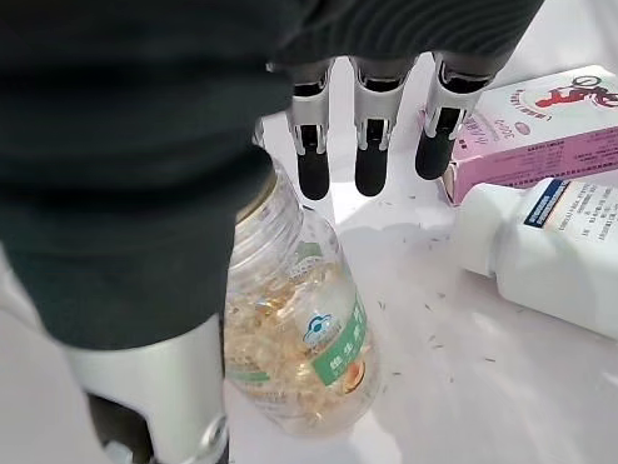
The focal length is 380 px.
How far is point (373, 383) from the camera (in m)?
0.134
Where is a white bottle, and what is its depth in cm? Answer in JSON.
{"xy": [576, 250], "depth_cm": 12.3}
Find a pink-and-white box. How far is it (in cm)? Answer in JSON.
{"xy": [573, 123], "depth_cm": 19.3}
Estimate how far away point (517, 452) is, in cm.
11.9
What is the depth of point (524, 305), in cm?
14.4
